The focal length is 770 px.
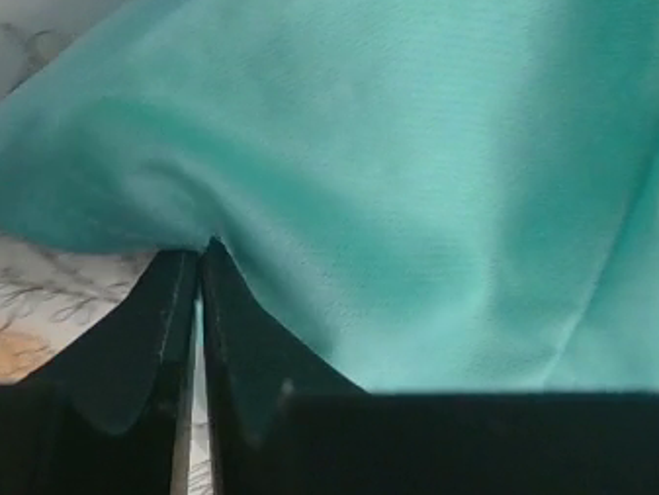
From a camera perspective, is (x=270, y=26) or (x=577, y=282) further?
(x=577, y=282)

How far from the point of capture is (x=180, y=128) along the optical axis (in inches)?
4.92

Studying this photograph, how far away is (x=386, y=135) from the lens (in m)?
0.138

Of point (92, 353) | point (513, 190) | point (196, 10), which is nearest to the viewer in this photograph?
point (92, 353)

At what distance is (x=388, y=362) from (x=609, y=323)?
0.047 m

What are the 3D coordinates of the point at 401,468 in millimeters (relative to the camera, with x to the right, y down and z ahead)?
(3, 9, 33)

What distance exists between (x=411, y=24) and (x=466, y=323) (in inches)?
2.76

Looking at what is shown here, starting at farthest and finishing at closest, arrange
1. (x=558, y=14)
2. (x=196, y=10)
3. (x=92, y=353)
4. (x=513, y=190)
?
(x=513, y=190) > (x=558, y=14) > (x=196, y=10) > (x=92, y=353)

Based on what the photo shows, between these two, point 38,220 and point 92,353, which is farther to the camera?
point 38,220

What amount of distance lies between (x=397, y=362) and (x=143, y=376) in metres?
0.096

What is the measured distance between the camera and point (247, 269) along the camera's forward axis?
0.471 ft

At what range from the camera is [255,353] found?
0.091 meters

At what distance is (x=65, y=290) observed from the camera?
0.146 m

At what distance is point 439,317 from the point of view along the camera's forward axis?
166 millimetres

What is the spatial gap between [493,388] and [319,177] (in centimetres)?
7.4

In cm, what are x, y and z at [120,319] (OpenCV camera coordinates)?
(-2.7, 1.0, 9.9)

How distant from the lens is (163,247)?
5.33 inches

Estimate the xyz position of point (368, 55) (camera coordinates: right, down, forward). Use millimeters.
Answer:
(6, -32, 127)

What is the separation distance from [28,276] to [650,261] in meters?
0.120

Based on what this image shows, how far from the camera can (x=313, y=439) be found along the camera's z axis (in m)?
0.033

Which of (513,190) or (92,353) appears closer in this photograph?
(92,353)

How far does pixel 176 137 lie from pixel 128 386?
5.8 centimetres

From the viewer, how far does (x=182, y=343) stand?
93 millimetres
